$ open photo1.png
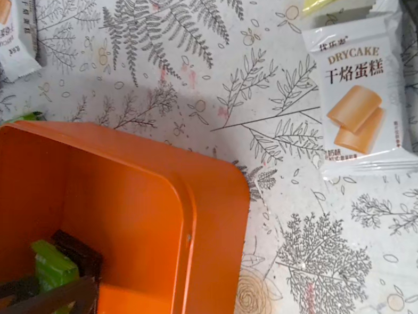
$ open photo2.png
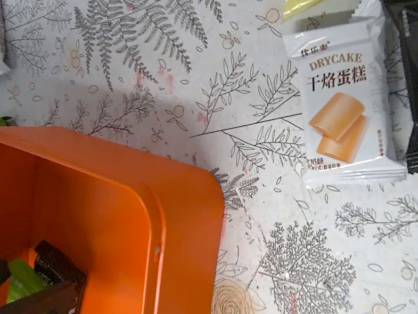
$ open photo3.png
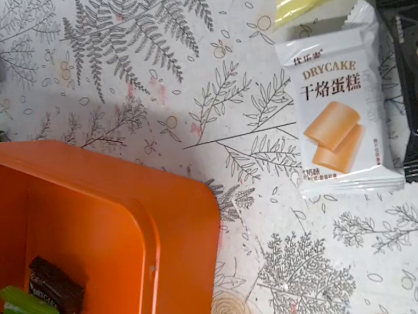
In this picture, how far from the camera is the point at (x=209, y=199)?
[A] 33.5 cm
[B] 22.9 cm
B

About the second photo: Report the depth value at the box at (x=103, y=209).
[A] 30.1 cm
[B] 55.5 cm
A

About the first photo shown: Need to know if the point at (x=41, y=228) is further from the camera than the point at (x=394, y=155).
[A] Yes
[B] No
A

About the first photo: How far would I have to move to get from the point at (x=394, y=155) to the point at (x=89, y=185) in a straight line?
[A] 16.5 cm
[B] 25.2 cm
B

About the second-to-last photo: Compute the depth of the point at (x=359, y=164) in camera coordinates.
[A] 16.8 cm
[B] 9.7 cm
A

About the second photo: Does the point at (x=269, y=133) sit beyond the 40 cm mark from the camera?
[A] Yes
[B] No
B

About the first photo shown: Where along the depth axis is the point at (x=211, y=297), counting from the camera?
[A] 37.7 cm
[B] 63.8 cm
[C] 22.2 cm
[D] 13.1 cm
C

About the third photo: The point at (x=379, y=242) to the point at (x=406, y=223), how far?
1.7 cm

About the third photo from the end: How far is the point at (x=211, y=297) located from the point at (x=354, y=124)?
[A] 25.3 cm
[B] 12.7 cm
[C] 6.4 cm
B

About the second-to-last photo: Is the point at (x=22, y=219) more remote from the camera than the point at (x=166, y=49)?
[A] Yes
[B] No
A

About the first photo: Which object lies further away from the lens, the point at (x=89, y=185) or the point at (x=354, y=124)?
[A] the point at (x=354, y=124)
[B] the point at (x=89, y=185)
B

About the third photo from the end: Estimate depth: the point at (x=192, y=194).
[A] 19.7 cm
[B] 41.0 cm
A

